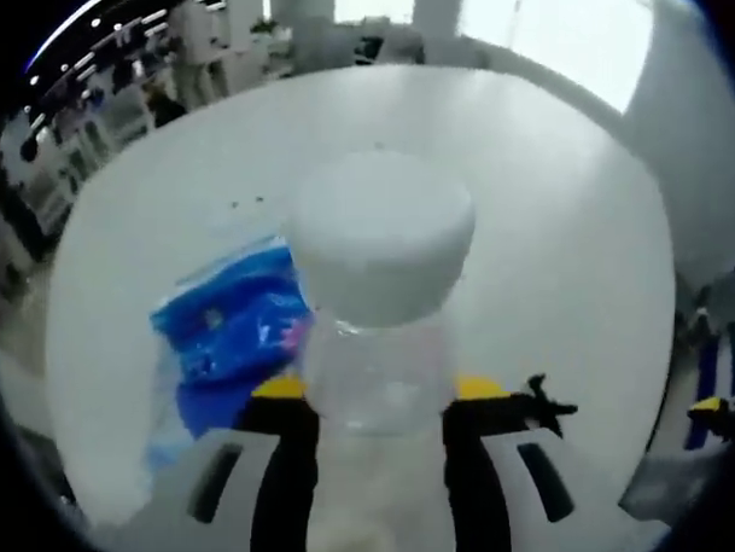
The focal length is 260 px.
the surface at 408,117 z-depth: 45.7 centimetres
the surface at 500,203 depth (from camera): 32.1 centimetres
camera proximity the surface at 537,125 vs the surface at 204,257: the surface at 204,257
